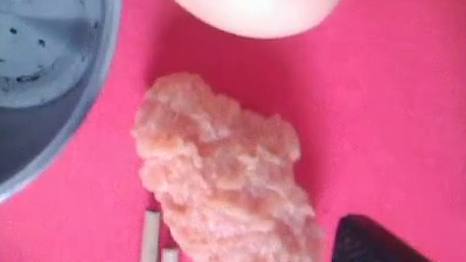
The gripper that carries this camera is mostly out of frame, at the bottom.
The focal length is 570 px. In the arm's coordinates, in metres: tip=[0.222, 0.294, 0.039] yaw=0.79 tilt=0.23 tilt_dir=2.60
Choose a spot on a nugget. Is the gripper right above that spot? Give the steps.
Nugget: pixel (229, 194)
Spot straight below the gripper: (170, 206)
Gap right in the picture ≈ 0.016 m
Gap up in the picture ≈ 0.006 m
Picture right, in the arm's axes = (cos(yaw), sin(yaw)) = (cos(0.79), sin(0.79)) = (0.704, 0.710)
Picture up, in the arm's axes = (-sin(yaw), cos(yaw)) = (-0.710, 0.704)
Move = gap right × picture right + gap up × picture up = 0.016 × (0.704, 0.710) + 0.006 × (-0.710, 0.704) = (0.007, 0.016) m
Target = tip + move = (0.222, 0.294) + (0.007, 0.016) = (0.229, 0.310) m
Length of the move = √(0.007² + 0.016²) = 0.017 m
Lined up (within 0.02 m)? 0.017 < 0.02, so yes
